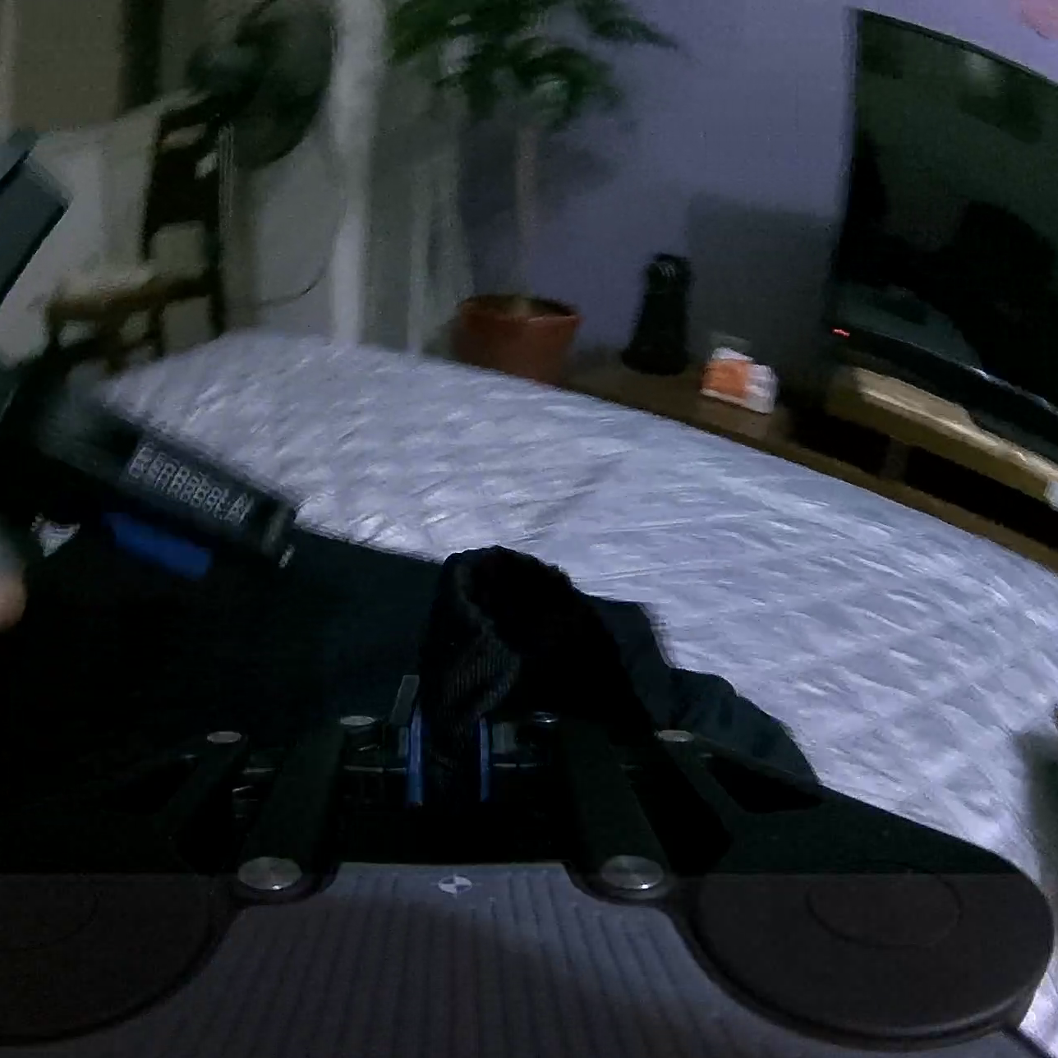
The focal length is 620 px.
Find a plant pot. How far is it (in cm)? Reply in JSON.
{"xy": [517, 335], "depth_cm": 105.3}
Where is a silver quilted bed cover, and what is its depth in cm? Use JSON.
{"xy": [918, 654], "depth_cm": 29.6}
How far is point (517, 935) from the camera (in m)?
0.048
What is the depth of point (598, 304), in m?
1.321
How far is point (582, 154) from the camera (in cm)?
117.6
